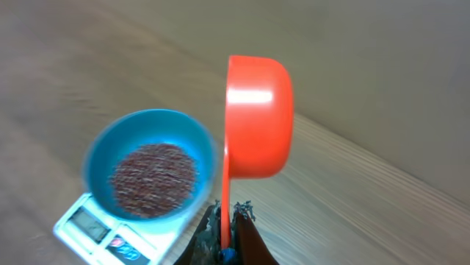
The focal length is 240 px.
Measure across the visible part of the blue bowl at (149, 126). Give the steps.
Actual size: about 17.3 cm
Edge pixels: (84, 165), (216, 165)
Apparent size = 216 - 84 = 132 px
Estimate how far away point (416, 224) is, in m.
0.40
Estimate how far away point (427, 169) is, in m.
0.42
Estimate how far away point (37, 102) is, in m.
0.48
